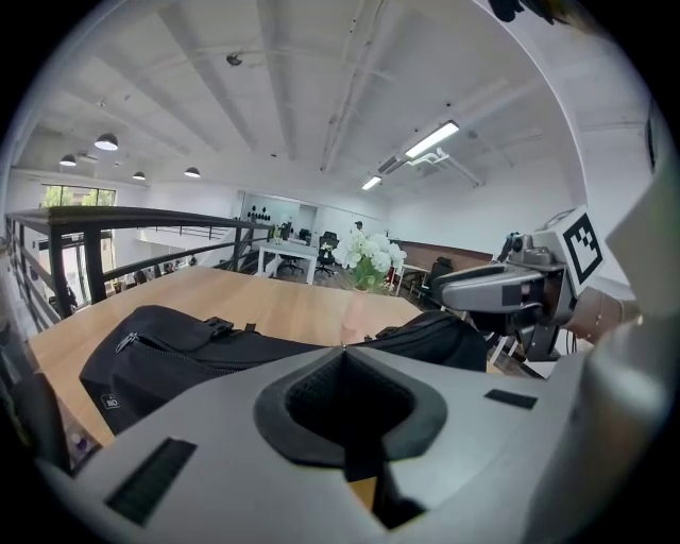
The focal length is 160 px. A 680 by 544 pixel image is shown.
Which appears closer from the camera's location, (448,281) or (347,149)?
(448,281)

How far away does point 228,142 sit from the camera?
3.512 metres

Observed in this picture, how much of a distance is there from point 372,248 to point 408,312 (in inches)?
19.73

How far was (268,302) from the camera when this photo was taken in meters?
0.524

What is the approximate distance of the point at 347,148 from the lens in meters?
3.492

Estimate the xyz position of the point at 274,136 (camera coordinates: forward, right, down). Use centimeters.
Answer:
(333.8, -174.6, -355.5)

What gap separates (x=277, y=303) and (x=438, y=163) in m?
3.361

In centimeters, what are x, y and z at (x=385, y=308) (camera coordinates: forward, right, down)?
(69.8, 20.1, 17.3)

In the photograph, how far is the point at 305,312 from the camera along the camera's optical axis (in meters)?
0.513

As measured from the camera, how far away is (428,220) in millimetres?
3612

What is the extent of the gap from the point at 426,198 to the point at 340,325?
4454mm

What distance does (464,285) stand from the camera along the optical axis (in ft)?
0.416

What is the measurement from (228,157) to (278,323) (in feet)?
20.945

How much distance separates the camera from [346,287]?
3.498 m

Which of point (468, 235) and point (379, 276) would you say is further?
point (468, 235)

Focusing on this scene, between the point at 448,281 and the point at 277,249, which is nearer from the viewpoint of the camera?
the point at 448,281

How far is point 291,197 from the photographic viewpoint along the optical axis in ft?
16.520
